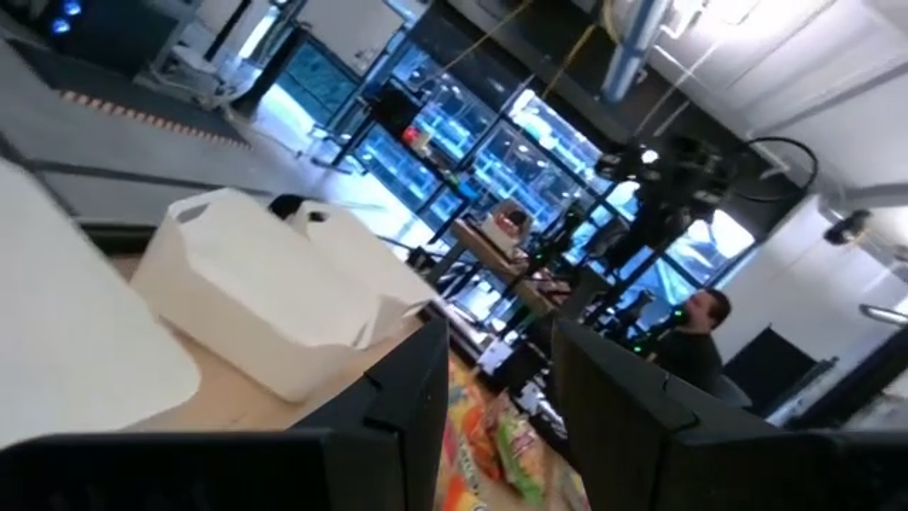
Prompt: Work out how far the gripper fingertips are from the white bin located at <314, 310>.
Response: I estimate 16.3 inches.

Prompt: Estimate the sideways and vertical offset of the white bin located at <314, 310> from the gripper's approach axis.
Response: Move 6.5 inches left and 6.3 inches down.

